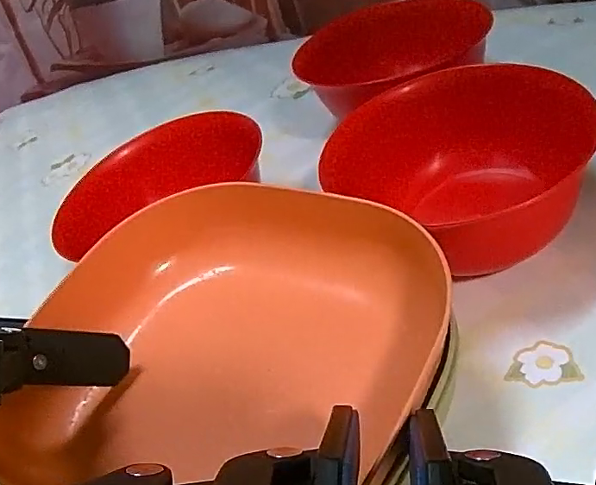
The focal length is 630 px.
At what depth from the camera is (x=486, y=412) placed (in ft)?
0.683

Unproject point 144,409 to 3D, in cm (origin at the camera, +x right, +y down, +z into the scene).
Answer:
(-5.1, 5.3, 20.1)

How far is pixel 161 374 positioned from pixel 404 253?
0.292ft

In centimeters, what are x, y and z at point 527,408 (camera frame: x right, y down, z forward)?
(7.6, 5.6, 20.3)

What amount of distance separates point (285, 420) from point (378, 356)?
0.034 meters

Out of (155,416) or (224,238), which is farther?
(224,238)

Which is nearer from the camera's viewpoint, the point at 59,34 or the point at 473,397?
the point at 473,397

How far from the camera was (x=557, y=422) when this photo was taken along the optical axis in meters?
0.194

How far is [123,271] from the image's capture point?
8.97 inches

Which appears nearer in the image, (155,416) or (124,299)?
(155,416)

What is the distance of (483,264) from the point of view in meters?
0.238

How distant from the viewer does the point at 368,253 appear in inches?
8.13

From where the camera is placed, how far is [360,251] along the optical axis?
0.209 metres

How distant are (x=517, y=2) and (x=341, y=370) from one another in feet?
1.542

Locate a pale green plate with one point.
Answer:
[444, 392]

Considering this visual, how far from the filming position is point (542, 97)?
0.267 meters

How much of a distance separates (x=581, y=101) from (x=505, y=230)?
73 mm

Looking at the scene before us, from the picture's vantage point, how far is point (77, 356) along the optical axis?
7.38 inches
